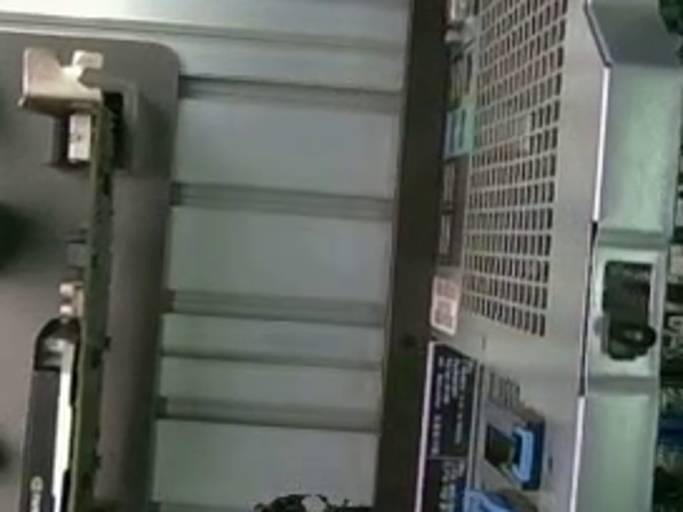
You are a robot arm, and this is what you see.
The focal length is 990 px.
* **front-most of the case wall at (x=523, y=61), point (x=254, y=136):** The case wall at (x=523, y=61)
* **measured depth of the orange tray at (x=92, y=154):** Not visible
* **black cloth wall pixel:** Not visible
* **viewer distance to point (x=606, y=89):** 20 cm
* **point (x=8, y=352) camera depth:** 35 cm
